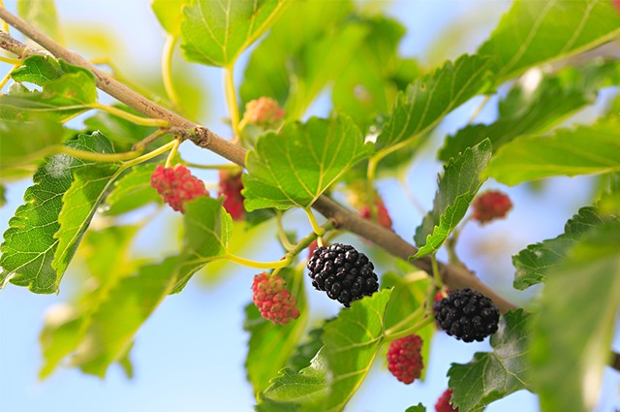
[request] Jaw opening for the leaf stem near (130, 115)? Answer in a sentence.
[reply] The real width of the leaf stem near (130, 115) is roughly 0.2 cm.
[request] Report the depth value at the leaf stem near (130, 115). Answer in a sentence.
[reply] Relative to the camera, the leaf stem near (130, 115) sits at a depth of 32.4 cm.
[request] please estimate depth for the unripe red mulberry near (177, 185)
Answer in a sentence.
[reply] The unripe red mulberry near (177, 185) sits 32.7 cm from the camera.
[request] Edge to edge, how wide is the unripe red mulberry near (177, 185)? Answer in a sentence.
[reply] Measured across, the unripe red mulberry near (177, 185) comes to 1.2 cm.
